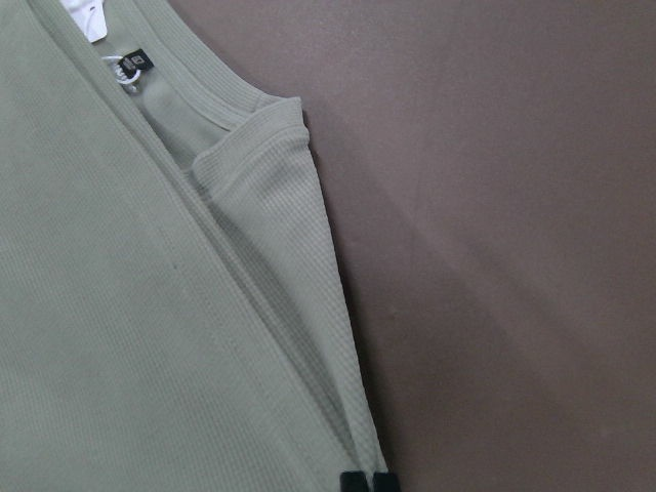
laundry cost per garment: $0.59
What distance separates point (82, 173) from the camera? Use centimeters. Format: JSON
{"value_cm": 23.9}
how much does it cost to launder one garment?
$0.59 per garment
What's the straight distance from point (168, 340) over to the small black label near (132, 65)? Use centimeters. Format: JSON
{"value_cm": 14.5}
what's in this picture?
a folded grayish-green ribbed garment with tags near its neckline lies on a plain brown surface, with dark gripper tips at the bottom edge.
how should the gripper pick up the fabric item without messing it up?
pinch a folded edge gently and lift slowly so the fabric doesn't stretch or snag.
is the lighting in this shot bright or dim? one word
dim
